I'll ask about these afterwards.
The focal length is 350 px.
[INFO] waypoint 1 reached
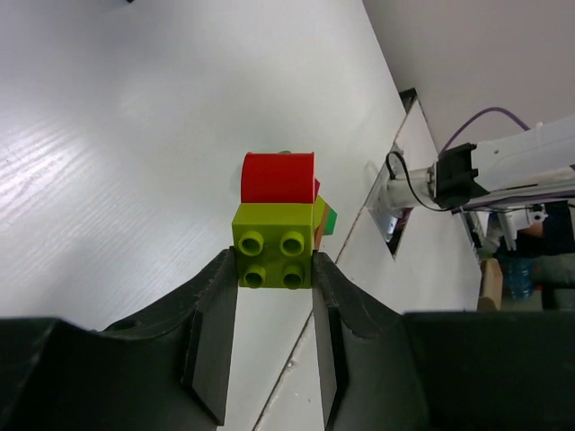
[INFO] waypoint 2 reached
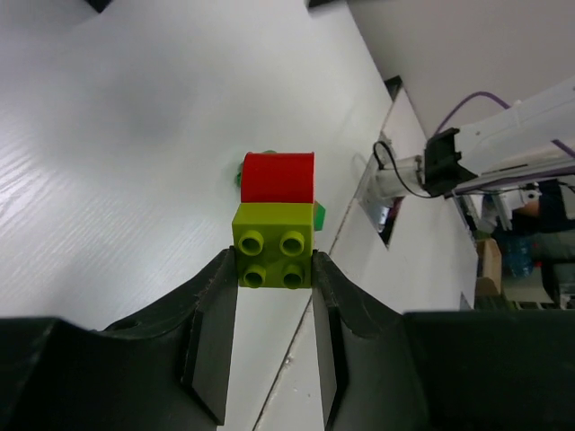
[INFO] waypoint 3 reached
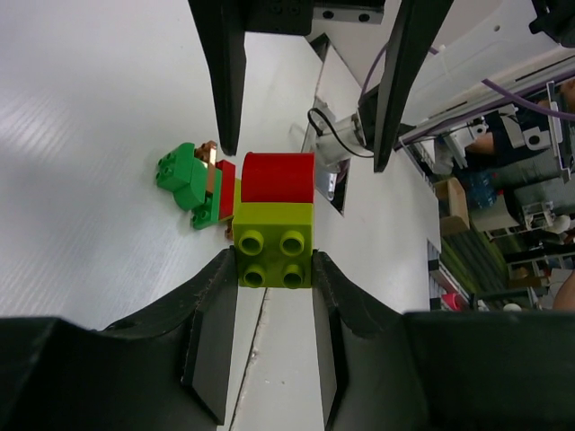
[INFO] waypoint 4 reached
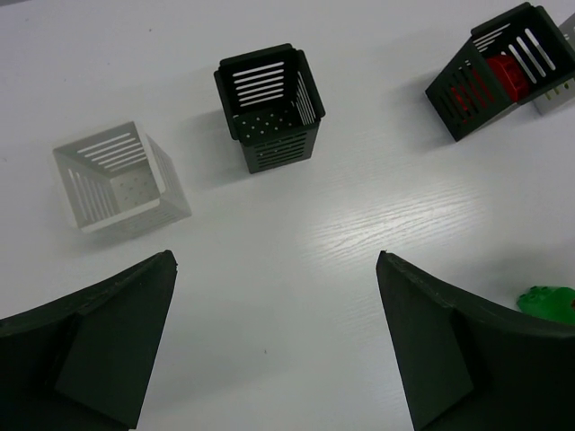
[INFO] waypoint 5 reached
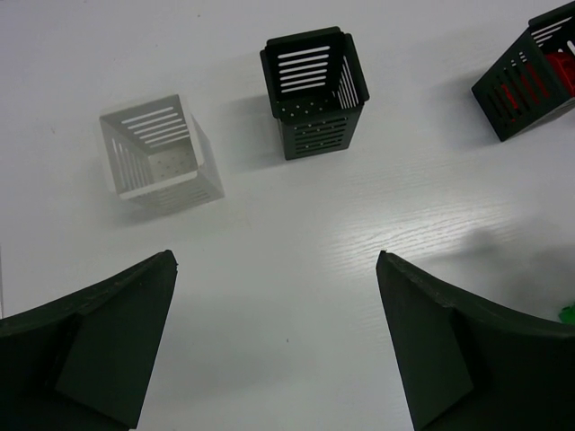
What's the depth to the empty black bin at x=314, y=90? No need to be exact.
0.41 m
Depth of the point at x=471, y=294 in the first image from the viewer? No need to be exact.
1.00 m
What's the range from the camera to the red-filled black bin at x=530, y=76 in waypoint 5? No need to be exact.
0.33 m
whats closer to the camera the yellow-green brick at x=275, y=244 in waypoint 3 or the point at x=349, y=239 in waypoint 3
the yellow-green brick at x=275, y=244 in waypoint 3
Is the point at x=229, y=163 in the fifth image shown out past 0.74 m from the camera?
no
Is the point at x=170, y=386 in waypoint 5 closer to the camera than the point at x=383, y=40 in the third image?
yes
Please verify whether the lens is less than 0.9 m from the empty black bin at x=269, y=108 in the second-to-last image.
yes
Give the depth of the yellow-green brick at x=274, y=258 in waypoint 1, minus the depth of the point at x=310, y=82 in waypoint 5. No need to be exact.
-0.25 m
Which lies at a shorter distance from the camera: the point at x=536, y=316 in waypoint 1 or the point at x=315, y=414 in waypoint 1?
the point at x=536, y=316 in waypoint 1
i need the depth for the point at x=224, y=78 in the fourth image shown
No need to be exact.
0.33 m
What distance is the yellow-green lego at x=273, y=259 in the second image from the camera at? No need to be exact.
0.14 m
